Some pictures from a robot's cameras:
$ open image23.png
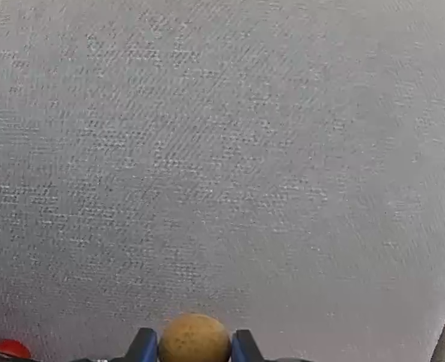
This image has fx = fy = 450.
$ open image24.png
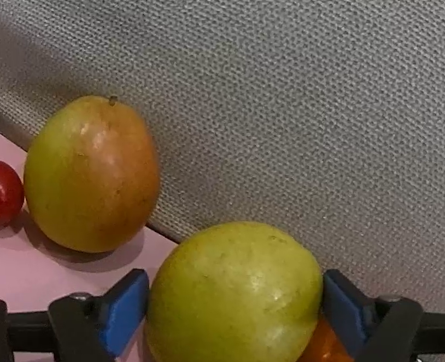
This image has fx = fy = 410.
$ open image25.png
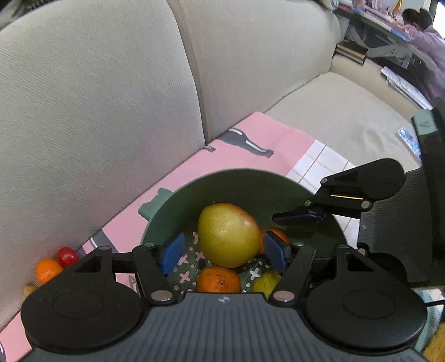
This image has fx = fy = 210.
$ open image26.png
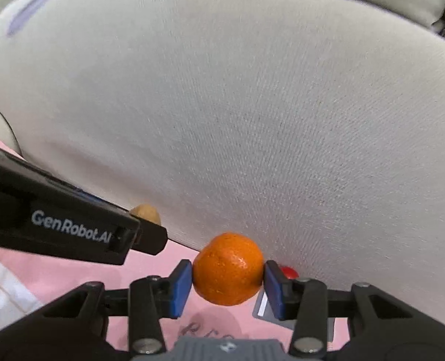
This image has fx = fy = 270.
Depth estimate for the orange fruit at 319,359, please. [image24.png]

5.7 in from the camera.

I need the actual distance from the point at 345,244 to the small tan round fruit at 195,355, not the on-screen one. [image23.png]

I'd say 6.4 in.

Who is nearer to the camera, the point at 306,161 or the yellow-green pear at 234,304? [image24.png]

The nearer one is the yellow-green pear at 234,304.

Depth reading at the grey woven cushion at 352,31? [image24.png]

5.7 in from the camera.

